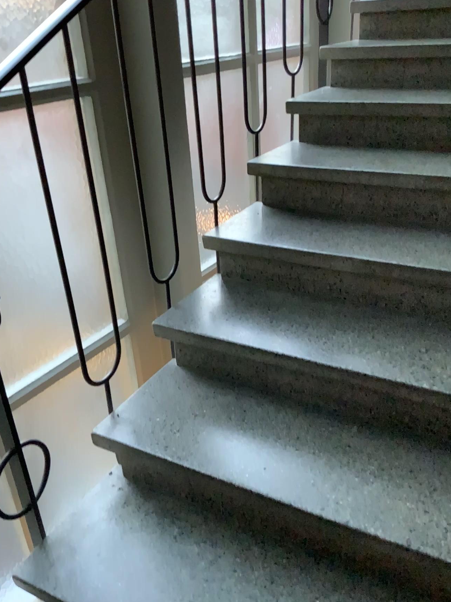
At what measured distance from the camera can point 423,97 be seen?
1985 millimetres

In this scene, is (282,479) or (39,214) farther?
(39,214)

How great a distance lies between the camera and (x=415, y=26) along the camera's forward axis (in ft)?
7.78

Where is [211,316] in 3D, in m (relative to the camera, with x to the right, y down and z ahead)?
(-0.04, 0.05, 1.63)

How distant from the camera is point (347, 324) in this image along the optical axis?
5.03 feet

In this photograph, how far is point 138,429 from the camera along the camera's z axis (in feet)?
4.67

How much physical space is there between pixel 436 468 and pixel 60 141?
55.7 inches

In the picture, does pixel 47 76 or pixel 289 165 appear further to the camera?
pixel 289 165

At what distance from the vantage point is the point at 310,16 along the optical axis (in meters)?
2.30

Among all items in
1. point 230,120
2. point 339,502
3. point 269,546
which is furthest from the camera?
point 230,120

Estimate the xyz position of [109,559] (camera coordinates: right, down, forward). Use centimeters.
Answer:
(-26, 58, 126)

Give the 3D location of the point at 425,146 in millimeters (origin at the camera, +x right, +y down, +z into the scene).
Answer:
(690, -530, 1895)

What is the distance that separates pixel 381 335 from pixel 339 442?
1.03ft

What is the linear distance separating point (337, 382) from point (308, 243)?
18.4 inches

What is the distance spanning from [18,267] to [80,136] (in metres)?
0.53

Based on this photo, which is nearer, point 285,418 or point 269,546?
point 269,546

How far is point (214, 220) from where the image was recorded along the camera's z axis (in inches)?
77.3

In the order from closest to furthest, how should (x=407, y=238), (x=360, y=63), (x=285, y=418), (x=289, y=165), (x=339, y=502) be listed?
1. (x=339, y=502)
2. (x=285, y=418)
3. (x=407, y=238)
4. (x=289, y=165)
5. (x=360, y=63)

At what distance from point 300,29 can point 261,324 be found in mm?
1427

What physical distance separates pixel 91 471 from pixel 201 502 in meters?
0.85

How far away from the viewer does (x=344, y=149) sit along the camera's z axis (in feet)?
6.66

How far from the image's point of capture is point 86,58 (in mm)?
1782

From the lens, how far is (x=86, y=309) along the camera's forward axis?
1969mm
